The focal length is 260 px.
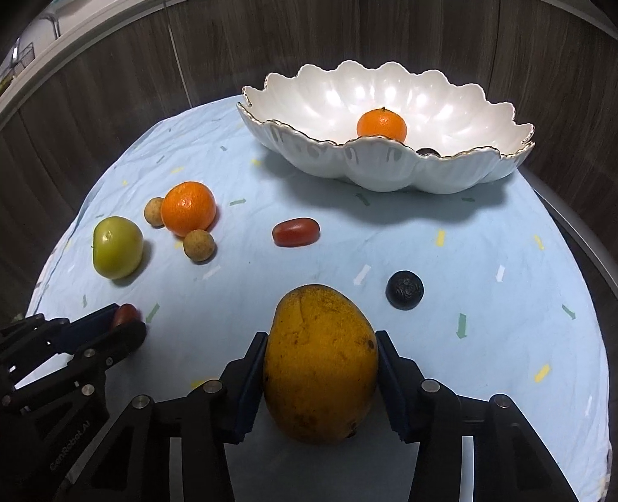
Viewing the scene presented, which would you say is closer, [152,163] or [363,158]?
[363,158]

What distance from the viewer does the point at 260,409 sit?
10.3cm

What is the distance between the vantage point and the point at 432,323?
121mm

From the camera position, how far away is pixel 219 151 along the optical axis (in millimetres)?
270

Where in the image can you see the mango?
[320,369]

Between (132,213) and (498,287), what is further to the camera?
(132,213)

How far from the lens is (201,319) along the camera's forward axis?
0.456ft

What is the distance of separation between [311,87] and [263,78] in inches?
12.04

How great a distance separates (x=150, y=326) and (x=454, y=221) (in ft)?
0.735

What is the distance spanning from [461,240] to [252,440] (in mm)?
176

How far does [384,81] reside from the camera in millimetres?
288

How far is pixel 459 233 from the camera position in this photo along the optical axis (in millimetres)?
159

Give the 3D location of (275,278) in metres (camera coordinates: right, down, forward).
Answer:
(-0.020, 0.016, 0.153)

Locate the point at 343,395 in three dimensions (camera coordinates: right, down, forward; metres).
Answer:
(0.012, 0.051, 0.079)

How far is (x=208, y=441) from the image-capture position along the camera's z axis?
0.161 feet

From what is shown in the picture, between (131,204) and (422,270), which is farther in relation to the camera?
(131,204)

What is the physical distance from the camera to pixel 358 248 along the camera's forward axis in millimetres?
160

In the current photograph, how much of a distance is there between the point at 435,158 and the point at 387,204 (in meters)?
0.066
